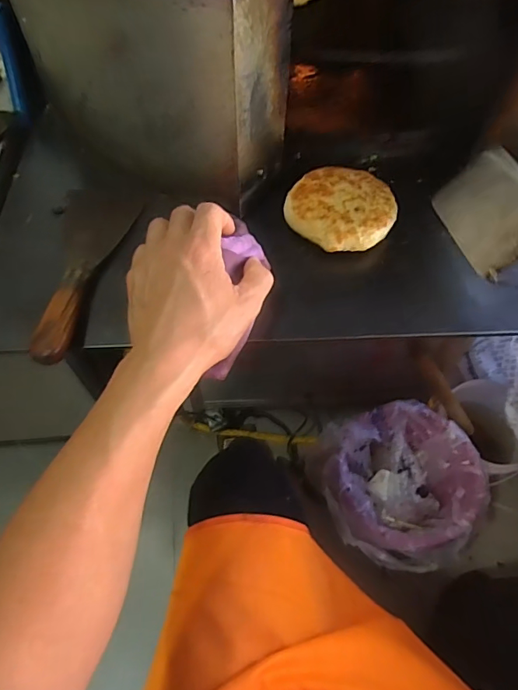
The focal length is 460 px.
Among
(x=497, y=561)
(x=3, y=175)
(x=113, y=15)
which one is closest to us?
(x=113, y=15)

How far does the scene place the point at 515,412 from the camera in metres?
0.93

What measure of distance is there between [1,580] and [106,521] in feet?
0.21

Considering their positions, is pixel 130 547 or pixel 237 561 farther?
pixel 237 561

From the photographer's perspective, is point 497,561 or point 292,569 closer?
point 292,569

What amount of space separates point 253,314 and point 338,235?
111 millimetres

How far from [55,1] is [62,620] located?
1.457ft

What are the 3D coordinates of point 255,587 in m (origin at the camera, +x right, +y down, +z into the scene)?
(-0.003, 0.244, 0.464)

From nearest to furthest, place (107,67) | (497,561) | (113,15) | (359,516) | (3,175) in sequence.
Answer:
(113,15)
(107,67)
(3,175)
(359,516)
(497,561)

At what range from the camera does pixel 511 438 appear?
3.155ft

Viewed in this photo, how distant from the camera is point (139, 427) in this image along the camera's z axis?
0.981ft

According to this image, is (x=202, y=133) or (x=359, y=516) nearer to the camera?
(x=202, y=133)

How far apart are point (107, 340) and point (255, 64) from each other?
0.25 metres

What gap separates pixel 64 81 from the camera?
44.2 centimetres

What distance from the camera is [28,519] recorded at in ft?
0.94

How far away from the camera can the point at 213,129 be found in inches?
14.57

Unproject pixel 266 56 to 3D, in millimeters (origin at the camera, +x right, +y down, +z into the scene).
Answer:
(6, -219, 350)

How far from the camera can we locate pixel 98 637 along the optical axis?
0.926 ft

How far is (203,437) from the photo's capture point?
3.376ft

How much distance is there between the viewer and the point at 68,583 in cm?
27.2

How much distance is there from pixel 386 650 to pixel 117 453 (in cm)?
35.8

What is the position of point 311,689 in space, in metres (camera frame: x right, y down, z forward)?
(0.048, 0.314, 0.420)

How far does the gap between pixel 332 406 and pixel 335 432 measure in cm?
21.5
